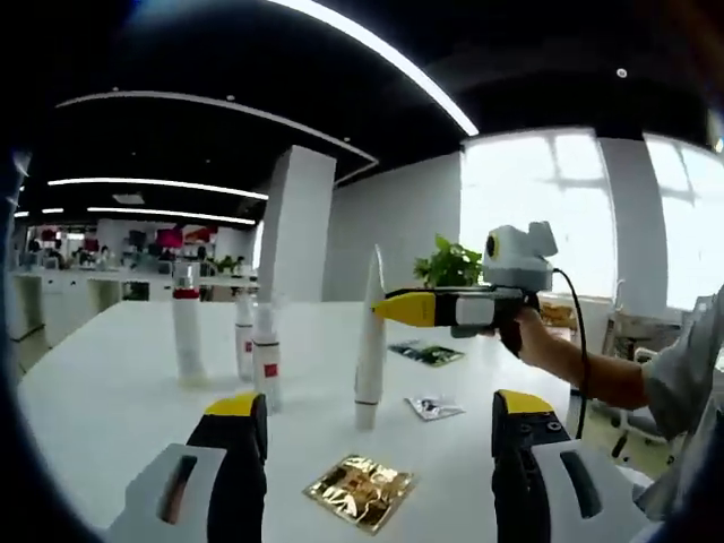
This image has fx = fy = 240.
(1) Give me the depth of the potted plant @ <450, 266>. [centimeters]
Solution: 99.6 centimeters
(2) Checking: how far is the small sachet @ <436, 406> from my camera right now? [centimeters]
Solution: 27.2 centimeters
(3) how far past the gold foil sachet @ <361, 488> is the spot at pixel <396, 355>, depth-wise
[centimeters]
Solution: 35.1 centimeters
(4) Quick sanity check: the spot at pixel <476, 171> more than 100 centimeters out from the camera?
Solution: Yes
